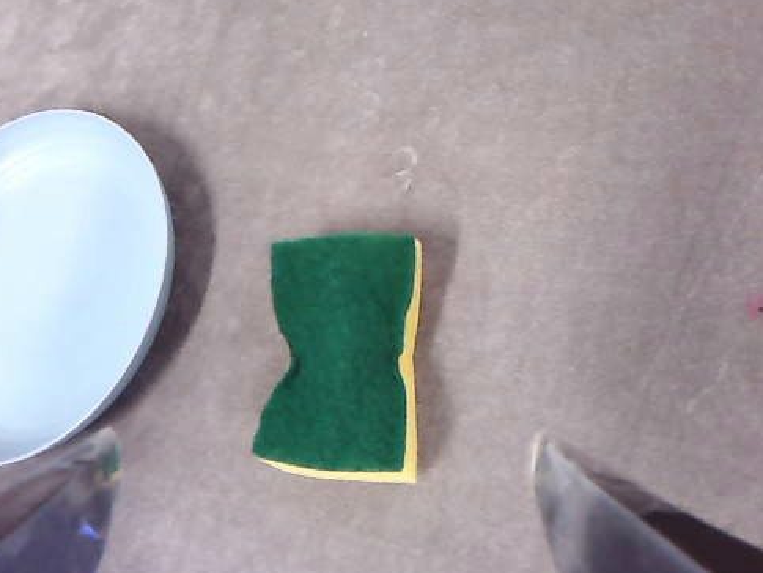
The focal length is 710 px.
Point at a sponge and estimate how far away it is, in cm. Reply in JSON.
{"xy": [339, 421], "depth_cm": 28.6}
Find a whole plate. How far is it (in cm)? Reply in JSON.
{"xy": [27, 287], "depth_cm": 40.4}
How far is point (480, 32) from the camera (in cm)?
34.3
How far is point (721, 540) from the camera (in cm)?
7.5
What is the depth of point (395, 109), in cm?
35.0
